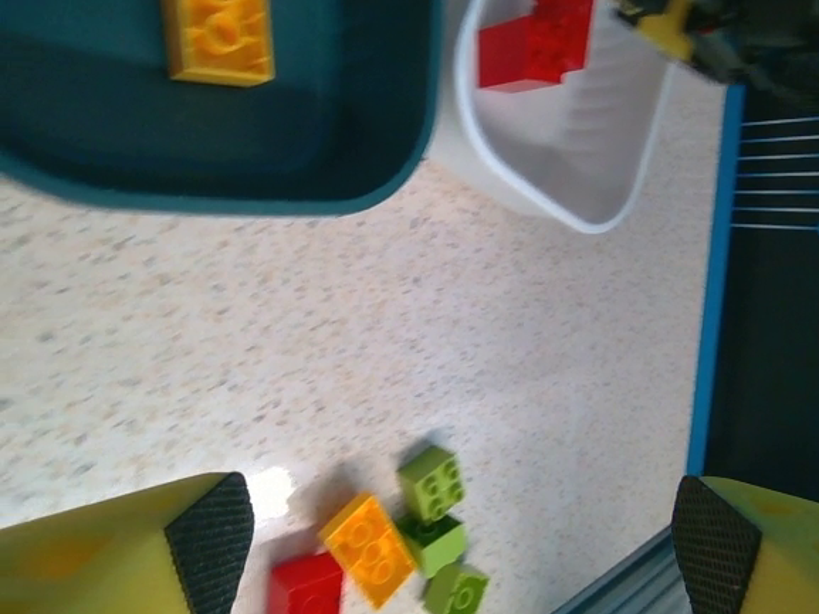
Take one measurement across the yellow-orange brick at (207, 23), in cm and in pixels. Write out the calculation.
Real size ~ 3.8 cm
Endpoints: (164, 27), (269, 18)
Apparent size = sqrt((269 - 164)**2 + (27 - 18)**2) = 105 px
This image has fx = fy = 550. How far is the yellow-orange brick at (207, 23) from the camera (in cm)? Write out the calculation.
Depth = focal length * real size / apparent size = 550 * 3.8 / 105 = 19.9 cm
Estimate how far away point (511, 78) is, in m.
0.308
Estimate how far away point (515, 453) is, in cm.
39.7
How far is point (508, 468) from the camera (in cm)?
39.4
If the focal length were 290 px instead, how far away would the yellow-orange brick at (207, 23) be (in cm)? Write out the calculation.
Depth = focal length * real size / apparent size = 290 * 3.8 / 105 = 10.5 cm
